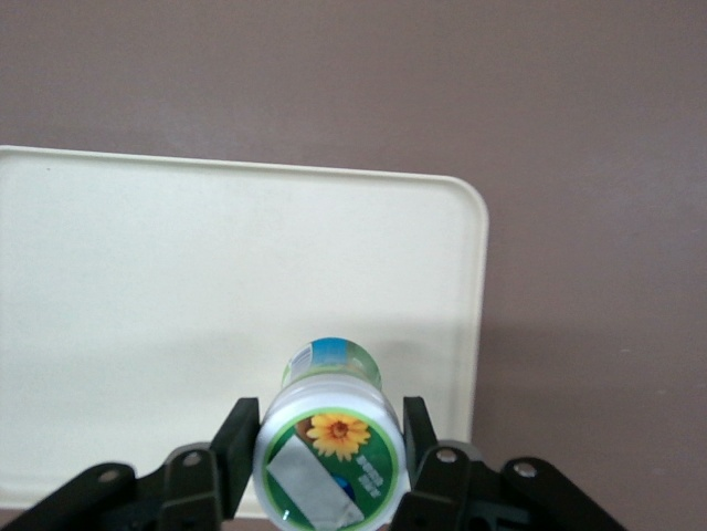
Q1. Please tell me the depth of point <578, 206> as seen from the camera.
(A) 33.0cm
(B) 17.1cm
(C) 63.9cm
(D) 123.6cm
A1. A

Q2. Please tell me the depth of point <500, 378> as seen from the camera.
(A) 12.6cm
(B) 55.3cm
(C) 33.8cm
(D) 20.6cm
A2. C

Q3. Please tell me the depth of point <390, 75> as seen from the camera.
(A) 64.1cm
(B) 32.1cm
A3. B

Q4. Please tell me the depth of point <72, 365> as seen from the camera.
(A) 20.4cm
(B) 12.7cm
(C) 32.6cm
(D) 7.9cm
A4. C

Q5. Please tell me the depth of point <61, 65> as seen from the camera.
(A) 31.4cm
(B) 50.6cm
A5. A

